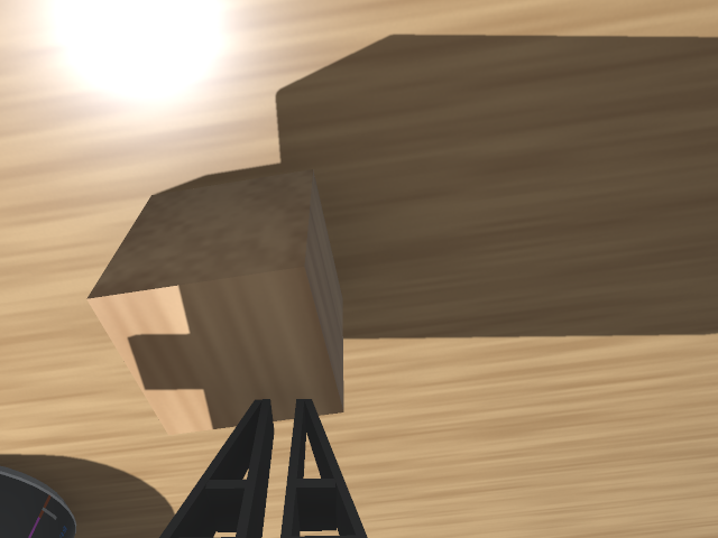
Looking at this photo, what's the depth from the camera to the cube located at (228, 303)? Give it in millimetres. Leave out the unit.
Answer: 93
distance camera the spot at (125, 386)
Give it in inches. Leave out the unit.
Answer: 6.3
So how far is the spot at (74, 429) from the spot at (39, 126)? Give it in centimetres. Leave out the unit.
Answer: 10.7
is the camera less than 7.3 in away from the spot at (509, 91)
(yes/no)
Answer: Yes
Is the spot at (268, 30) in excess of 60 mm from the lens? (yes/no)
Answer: Yes
